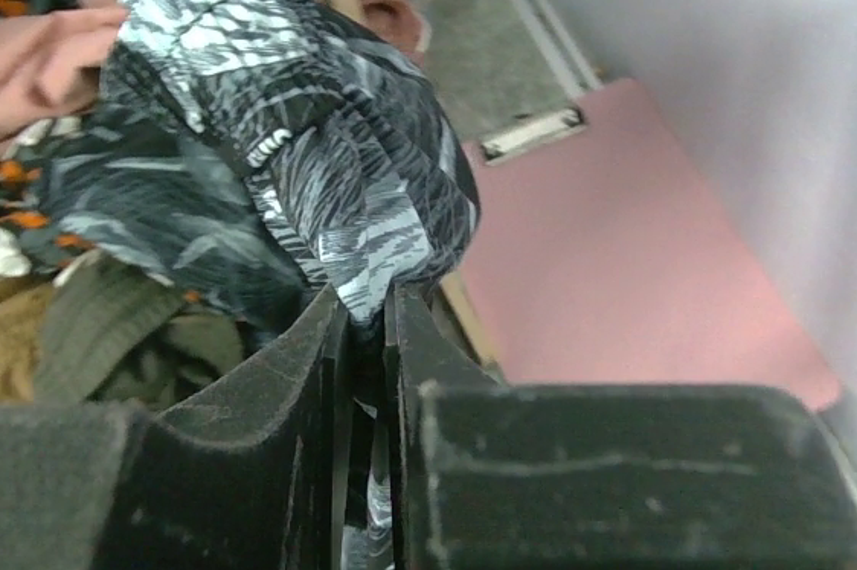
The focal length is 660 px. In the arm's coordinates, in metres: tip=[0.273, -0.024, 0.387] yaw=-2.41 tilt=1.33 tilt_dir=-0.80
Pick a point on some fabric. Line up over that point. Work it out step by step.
Fabric: pixel (320, 156)
Spot straight below the gripper: (373, 296)
Offset right in the image ~ -0.008 m
Offset up in the image ~ 0.025 m
Image right, in the arm's axes = (cos(yaw), sin(yaw)) = (cos(-2.41), sin(-2.41)) = (-0.744, -0.668)
Image up, in the arm's axes = (-sin(yaw), cos(yaw)) = (0.668, -0.744)
Move = offset right * image right + offset up * image up = -0.008 * (-0.744, -0.668) + 0.025 * (0.668, -0.744) = (0.023, -0.013) m
Goal = tip + move = (0.273, -0.024) + (0.023, -0.013) = (0.296, -0.037) m
Distance to move = sqrt(0.023**2 + (-0.013)**2) = 0.026 m
Already lined up (within 0.02 m)? 0.026 >= 0.02, so no
